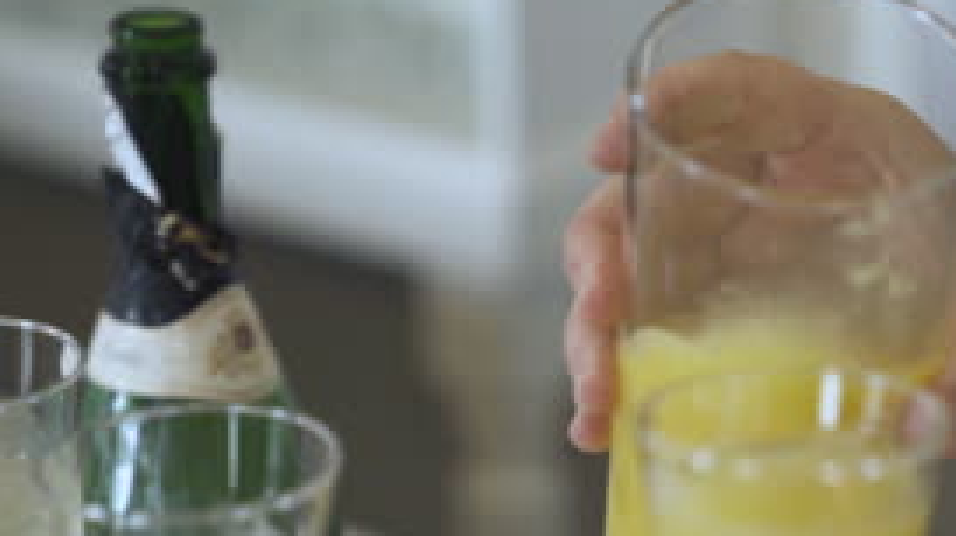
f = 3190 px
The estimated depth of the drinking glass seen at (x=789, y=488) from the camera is 646 millimeters.
